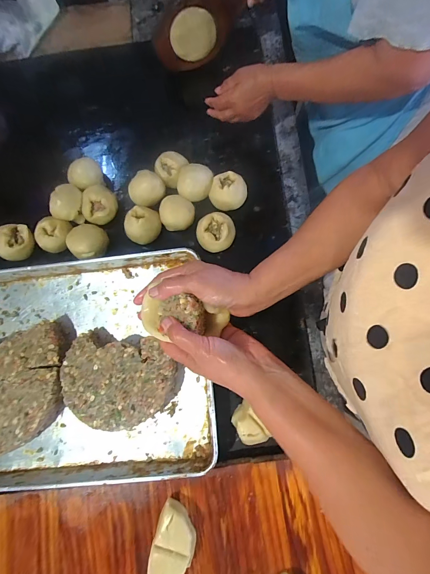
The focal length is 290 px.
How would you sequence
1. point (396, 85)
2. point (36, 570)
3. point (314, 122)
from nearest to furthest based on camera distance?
point (396, 85)
point (36, 570)
point (314, 122)

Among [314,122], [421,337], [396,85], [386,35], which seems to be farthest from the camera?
[314,122]

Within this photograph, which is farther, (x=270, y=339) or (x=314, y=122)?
(x=314, y=122)

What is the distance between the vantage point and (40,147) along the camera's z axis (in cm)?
74.1

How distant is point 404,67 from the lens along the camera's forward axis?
0.40 meters

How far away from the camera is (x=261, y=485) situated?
0.49 m

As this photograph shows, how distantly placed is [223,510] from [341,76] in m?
0.73

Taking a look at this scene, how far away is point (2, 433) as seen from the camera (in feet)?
1.71

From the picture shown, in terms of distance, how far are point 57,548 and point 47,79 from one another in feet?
3.20

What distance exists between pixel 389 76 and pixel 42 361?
0.73 m

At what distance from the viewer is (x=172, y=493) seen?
49.7 centimetres

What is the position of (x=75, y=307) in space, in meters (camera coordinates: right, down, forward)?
(-0.293, 0.044, 0.614)

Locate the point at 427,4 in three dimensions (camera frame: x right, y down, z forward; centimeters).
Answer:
(24.3, -32.3, 33.2)

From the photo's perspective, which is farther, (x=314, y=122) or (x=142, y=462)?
(x=314, y=122)

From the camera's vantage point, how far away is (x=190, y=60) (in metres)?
0.68

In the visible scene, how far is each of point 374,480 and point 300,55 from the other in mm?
734

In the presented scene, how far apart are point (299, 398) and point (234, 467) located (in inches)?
11.88

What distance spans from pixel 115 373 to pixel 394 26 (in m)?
0.65

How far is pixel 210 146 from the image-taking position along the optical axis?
668 millimetres

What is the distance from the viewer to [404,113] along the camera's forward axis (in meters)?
0.55

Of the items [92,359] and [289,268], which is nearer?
[289,268]

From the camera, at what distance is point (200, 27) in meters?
0.62

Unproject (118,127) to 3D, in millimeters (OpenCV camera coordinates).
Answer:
(-229, -378, 692)
